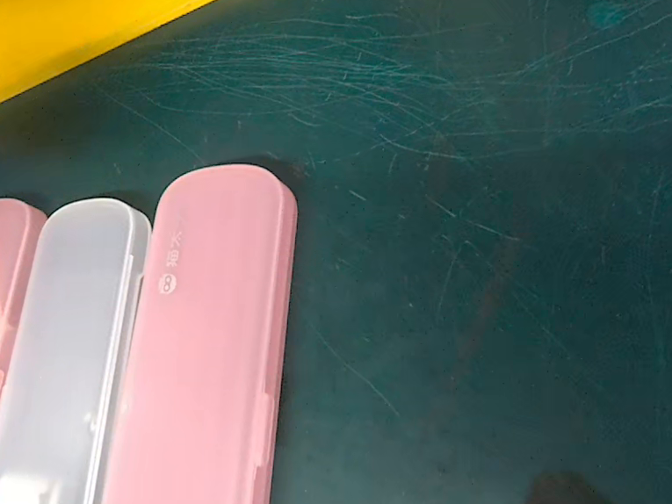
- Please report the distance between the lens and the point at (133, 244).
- It's about 30.4 cm away.
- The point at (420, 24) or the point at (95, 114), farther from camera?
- The point at (95, 114) is farther.
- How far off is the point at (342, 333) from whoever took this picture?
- Depth: 26.5 cm.
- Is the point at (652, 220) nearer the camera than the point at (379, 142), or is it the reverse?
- The point at (652, 220), by the look of it.
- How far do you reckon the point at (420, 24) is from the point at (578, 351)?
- That's roughly 15.4 cm.
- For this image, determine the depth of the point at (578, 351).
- Around 23.1 cm.
